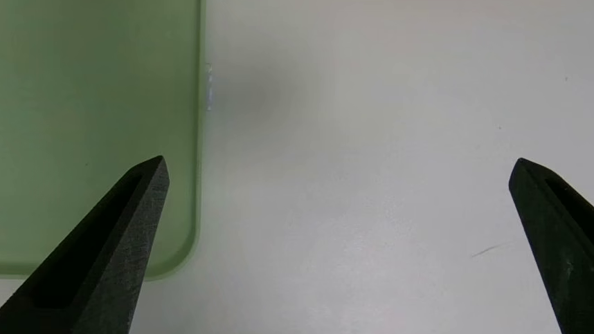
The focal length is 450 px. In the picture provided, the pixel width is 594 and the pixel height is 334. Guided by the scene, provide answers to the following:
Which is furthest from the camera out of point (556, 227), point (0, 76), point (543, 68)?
point (543, 68)

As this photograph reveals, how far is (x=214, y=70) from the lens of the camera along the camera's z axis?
296 millimetres

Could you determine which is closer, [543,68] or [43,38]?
[43,38]

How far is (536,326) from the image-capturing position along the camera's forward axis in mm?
314

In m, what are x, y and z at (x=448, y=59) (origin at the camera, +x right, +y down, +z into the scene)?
(0.103, -0.073, 0.310)

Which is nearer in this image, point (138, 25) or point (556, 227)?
point (556, 227)

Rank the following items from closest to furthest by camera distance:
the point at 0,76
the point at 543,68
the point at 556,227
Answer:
the point at 556,227, the point at 0,76, the point at 543,68

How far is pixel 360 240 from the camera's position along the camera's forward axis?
0.304 metres

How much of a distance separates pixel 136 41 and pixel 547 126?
0.932ft

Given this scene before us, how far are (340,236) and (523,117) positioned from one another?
0.153m

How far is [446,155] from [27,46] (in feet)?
0.923

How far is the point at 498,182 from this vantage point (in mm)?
312

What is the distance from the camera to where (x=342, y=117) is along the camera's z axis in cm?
30.3

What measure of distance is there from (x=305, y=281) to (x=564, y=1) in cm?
26.5

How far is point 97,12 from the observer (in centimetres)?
28.8

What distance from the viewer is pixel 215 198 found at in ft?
0.971

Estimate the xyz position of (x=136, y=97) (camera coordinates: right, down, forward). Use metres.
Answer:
(-0.103, -0.044, 0.291)

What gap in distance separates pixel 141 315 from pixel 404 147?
20.9 cm

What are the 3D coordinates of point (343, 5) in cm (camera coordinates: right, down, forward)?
(3.0, -10.6, 30.3)

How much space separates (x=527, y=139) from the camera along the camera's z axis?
1.031ft

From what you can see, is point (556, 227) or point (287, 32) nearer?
point (556, 227)

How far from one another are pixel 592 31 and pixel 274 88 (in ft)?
0.747

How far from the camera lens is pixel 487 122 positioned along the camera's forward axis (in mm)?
312
